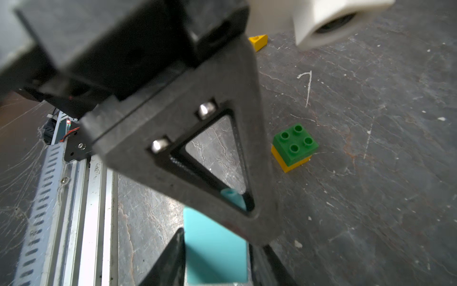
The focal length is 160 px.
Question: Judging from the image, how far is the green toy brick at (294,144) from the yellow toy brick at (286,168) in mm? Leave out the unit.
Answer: 34

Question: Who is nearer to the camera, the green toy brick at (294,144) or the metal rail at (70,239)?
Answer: green toy brick

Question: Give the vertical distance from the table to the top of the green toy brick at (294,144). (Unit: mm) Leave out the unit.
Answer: 41

